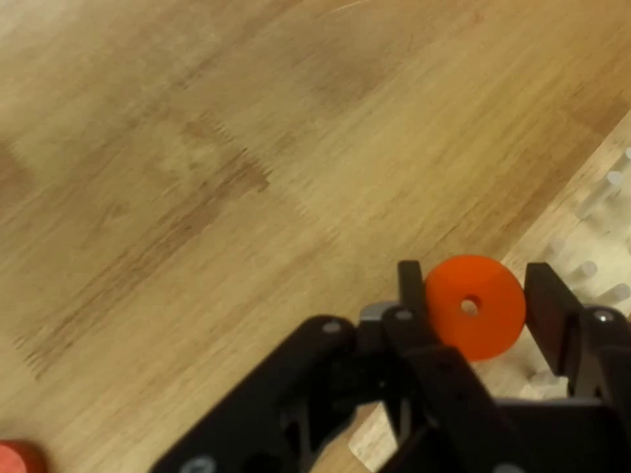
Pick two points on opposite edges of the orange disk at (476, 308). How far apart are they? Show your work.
Actual span ≈ 3.7 cm
Endpoints: (465, 255), (488, 359)
Apparent span = √((488 − 465)² + (359 − 255)²) = 107 px
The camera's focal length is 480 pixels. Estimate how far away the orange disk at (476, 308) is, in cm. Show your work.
Distance = focal length × actual span ÷ apparent span = 480 × 3.7 ÷ 107 = 16.6 cm
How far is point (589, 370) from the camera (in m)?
0.107
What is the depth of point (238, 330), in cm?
21.3
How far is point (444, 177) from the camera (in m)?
0.239
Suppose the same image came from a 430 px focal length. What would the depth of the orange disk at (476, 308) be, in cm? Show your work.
Distance = focal length × actual span ÷ apparent span = 430 × 3.7 ÷ 107 = 14.9 cm
